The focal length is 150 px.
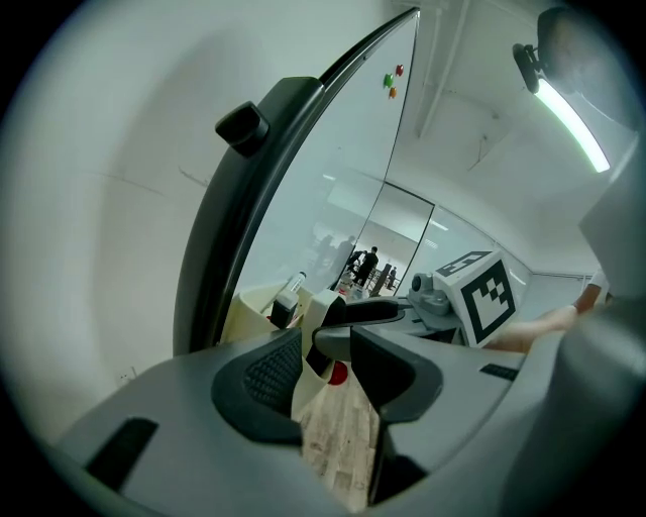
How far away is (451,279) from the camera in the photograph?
112 millimetres

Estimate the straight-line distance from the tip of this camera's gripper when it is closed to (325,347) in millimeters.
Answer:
30

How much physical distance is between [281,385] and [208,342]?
69 millimetres

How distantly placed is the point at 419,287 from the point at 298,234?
155 millimetres

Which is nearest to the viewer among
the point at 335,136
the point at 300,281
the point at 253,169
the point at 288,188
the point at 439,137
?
the point at 253,169

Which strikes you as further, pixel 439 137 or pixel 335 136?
pixel 439 137

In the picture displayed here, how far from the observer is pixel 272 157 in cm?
7.6

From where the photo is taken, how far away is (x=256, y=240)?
11.9 cm

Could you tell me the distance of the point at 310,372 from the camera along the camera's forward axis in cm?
10.0

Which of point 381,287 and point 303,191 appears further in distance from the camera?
point 381,287

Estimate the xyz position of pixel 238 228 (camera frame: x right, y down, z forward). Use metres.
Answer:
(-0.049, -0.015, 0.080)

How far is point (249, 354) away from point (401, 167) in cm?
297.5

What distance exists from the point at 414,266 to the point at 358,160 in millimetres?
2238

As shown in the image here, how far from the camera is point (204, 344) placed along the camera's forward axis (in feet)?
0.289

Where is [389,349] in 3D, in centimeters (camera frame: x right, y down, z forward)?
(2.9, 4.3, 5.9)

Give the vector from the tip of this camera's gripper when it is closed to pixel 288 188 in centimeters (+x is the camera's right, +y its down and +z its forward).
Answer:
(-3.9, -11.1, 1.4)

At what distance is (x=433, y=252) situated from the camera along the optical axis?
199.7 centimetres

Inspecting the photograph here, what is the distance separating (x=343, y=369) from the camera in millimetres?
152

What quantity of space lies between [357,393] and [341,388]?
0.164 metres

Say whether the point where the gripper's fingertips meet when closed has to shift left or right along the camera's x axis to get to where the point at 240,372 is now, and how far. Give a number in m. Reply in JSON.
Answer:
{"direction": "left", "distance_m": 0.039}

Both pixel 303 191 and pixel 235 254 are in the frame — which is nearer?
pixel 235 254

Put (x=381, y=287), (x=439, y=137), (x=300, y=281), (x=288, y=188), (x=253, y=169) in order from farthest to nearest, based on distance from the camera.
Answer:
(x=381, y=287), (x=439, y=137), (x=300, y=281), (x=288, y=188), (x=253, y=169)

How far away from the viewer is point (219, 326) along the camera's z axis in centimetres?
10.1

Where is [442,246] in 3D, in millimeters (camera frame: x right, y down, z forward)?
(1770, -123, 1956)

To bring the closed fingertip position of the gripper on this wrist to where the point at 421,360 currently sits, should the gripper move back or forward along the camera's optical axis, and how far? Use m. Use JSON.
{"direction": "back", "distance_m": 0.064}

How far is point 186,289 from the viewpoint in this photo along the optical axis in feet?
0.260

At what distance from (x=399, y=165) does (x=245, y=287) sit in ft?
9.658
